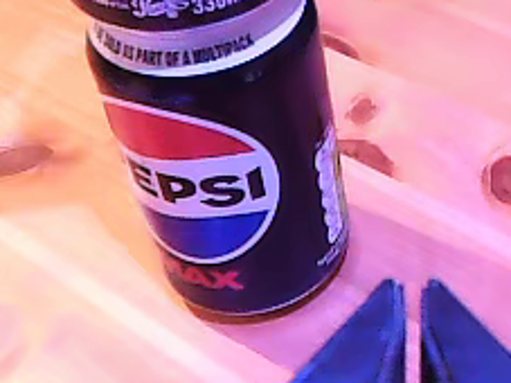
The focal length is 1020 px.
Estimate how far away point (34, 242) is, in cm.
36.1
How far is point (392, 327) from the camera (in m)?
0.114
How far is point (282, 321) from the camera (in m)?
0.328
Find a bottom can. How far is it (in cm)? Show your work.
Pixel: (232, 161)
Edges: (129, 177), (336, 144)
Span in pixels = √((336 - 129)² + (177 - 144)²) = 210 px
Physical span ≈ 6.1 cm
Depth = focal length × physical span / span in pixels = 1020 × 6.1 / 210 = 29.6 cm
